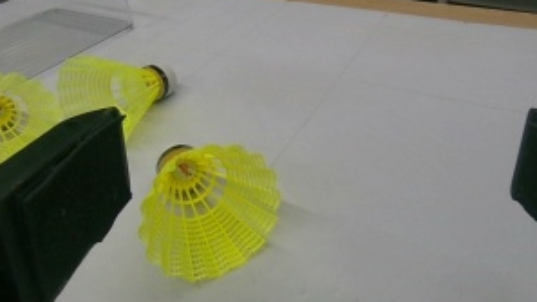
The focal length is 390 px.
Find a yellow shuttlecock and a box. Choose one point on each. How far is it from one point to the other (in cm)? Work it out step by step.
Yellow shuttlecock: at (212, 203), depth: about 20.6 cm
Box: at (6, 11), depth: about 31.6 cm
Gap across the image: about 22.8 cm
Depth gap = 31.6 - 20.6 = 11.0 cm
Total distance = sqrt(gap across the image^2 + depth gap^2) = sqrt(22.8^2 + 11.0^2) = 25.3 cm
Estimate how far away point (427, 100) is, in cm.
28.6
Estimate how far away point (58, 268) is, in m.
0.062
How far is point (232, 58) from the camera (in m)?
0.358
